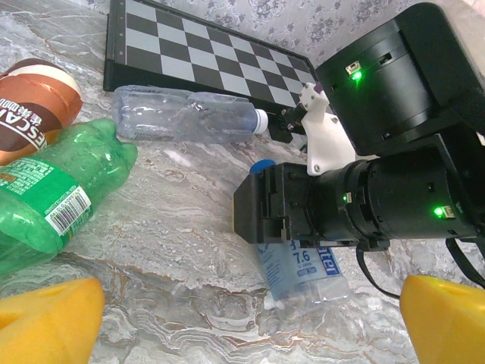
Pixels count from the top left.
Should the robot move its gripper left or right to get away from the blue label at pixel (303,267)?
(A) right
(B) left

B

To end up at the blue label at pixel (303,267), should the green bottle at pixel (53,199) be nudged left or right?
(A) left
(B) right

B

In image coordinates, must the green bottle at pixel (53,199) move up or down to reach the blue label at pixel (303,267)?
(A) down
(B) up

A

